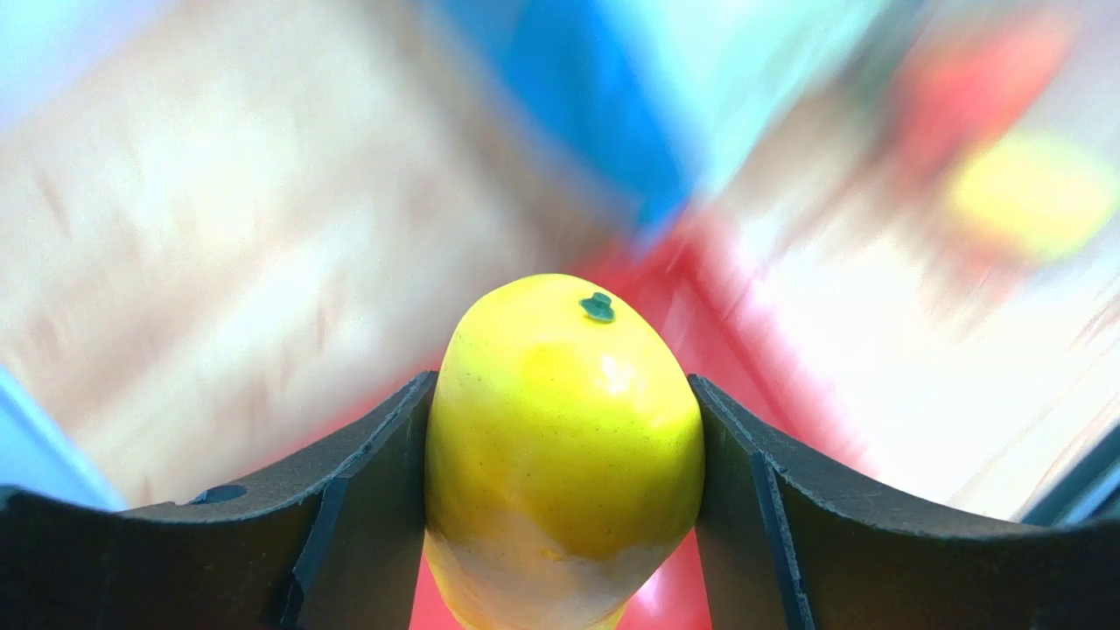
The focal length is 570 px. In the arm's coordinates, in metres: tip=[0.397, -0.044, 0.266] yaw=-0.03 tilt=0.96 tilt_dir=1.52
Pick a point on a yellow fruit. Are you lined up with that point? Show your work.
Yellow fruit: at (565, 446)
Going straight down, the gripper lands at: (564, 392)
Error right in the image ≈ -0.001 m
Error up in the image ≈ -0.008 m
Image right, in the arm's axes = (cos(yaw), sin(yaw)) = (cos(-0.03), sin(-0.03)) = (1.000, -0.030)
Image up, in the arm's axes = (-sin(yaw), cos(yaw)) = (0.030, 1.000)
Move = error right × image right + error up × image up = -0.001 × (1.000, -0.030) + (-0.008) × (0.030, 1.000) = (-0.001, -0.008) m
New position = tip + move = (0.397, -0.044) + (-0.001, -0.008) = (0.396, -0.052) m
Distance to move = √((-0.001)² + (-0.008)²) = 0.008 m
Lined up (within 0.02 m)? 0.008 < 0.02, so yes
